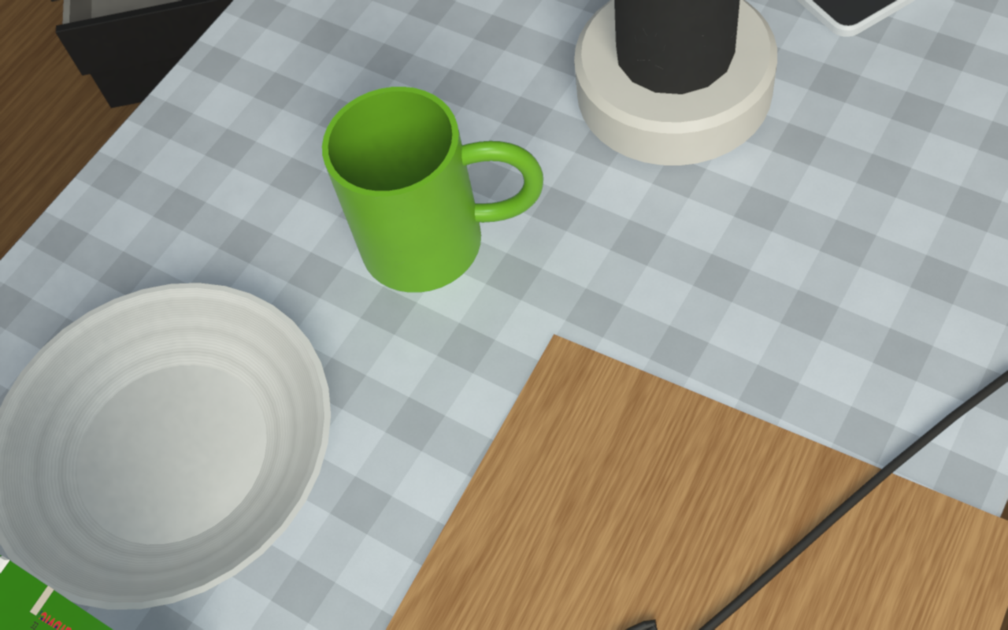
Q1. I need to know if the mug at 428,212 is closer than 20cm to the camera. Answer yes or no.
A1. No.

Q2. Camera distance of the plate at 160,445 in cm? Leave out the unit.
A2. 57.2

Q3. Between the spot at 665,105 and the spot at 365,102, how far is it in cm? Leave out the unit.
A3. 15.6

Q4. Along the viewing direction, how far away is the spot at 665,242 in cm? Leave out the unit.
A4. 60.3

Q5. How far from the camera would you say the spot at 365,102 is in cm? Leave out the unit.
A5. 56.4

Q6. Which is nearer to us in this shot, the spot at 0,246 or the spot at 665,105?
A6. spot at 665,105

